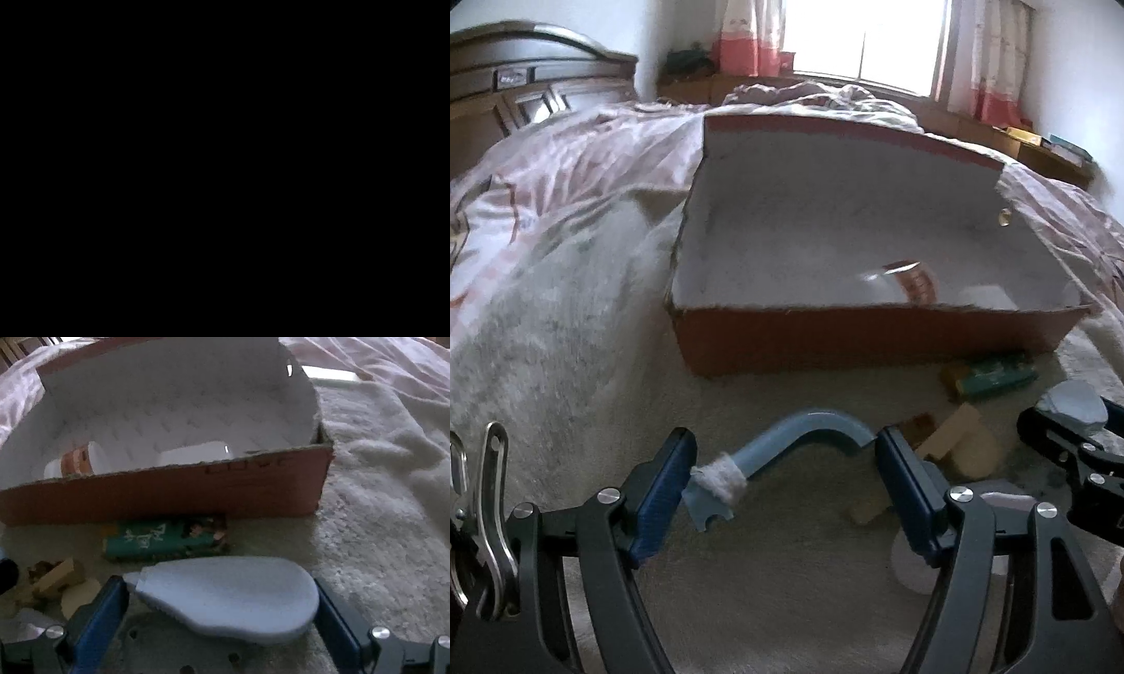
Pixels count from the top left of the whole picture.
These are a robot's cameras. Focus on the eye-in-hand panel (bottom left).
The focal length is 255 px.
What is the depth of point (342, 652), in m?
0.070
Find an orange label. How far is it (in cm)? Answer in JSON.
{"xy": [78, 459], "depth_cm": 14.9}
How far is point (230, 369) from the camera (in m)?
0.228
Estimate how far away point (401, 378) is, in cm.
25.4
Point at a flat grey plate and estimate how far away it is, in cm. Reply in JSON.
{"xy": [181, 662], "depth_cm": 10.4}
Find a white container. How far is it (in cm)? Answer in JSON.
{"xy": [197, 451], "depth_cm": 16.6}
